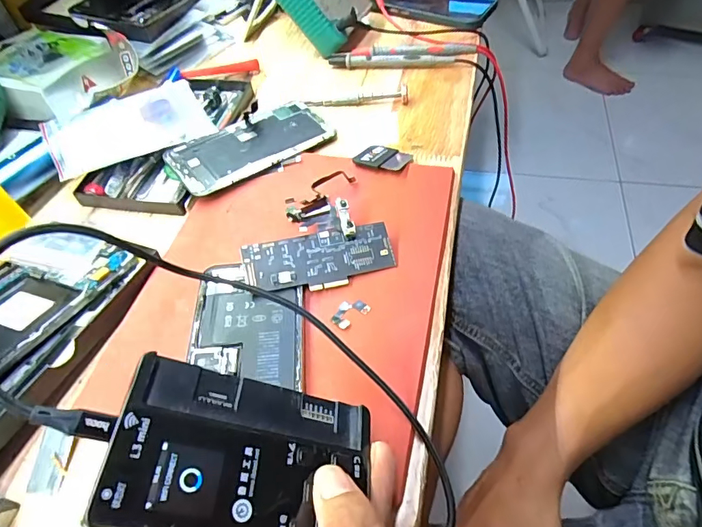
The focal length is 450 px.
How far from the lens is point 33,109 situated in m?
0.45

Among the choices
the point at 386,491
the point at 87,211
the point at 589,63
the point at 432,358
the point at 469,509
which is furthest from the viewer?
the point at 589,63

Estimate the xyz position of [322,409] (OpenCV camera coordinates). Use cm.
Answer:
(-1.3, 6.9, 21.3)

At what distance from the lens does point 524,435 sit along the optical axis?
34.0cm

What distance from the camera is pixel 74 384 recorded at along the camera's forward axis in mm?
281

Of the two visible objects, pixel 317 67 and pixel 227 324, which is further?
pixel 317 67

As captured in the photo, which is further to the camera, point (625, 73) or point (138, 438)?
point (625, 73)

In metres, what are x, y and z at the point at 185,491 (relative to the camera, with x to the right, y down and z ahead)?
(-0.060, 0.082, 0.164)

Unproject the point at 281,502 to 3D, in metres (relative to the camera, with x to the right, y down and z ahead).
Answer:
(-0.027, 0.093, 0.177)

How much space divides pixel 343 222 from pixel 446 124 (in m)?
0.17

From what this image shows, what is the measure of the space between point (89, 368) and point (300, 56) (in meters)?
0.39

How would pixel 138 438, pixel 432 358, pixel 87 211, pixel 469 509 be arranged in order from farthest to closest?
1. pixel 87 211
2. pixel 469 509
3. pixel 432 358
4. pixel 138 438

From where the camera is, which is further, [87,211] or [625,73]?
[625,73]

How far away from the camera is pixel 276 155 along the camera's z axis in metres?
0.38

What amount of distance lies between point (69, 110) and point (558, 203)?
128.2 centimetres

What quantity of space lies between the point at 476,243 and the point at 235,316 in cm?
21.0

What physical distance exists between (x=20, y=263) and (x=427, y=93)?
0.37m

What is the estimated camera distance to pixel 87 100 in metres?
0.45

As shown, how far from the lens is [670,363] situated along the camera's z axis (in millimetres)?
327

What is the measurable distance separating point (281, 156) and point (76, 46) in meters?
0.28

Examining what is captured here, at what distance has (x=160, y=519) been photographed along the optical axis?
0.15 meters

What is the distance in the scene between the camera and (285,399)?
206 mm

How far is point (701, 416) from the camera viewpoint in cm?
34.4
